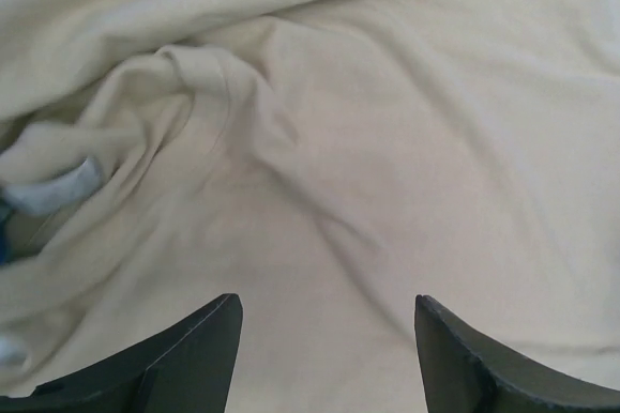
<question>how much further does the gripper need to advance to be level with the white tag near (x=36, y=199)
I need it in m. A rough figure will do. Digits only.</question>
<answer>0.05</answer>
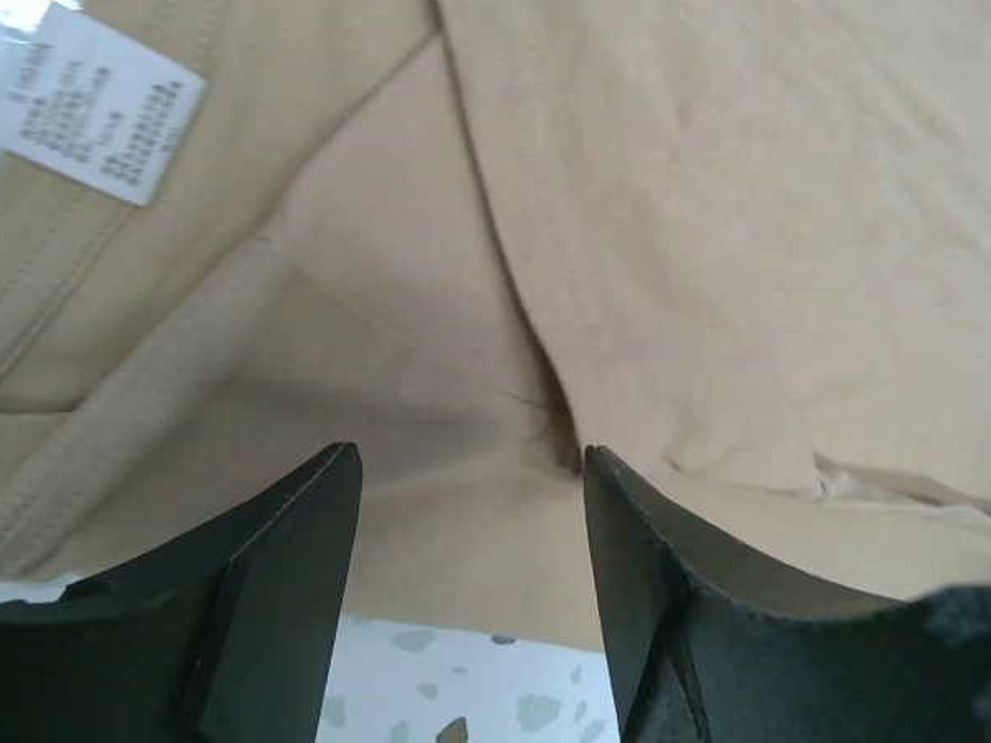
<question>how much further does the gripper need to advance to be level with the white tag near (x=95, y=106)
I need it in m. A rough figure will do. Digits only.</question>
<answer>0.05</answer>
